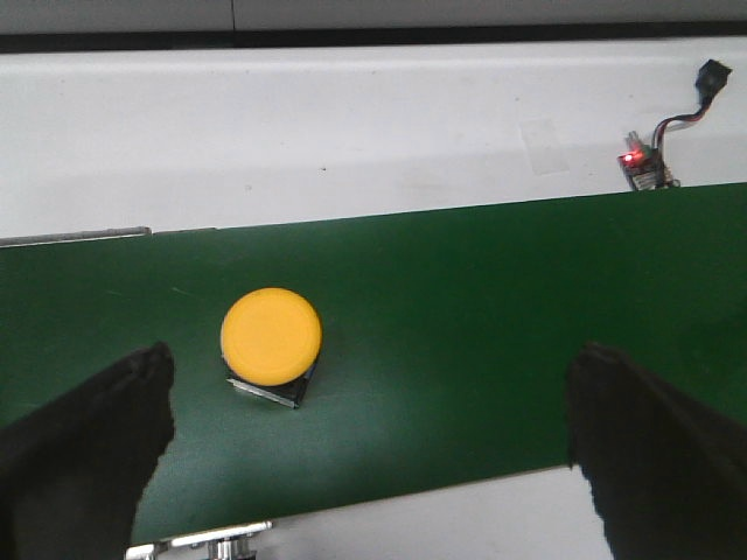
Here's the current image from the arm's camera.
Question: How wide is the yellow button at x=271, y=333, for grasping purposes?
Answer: 1.7 in.

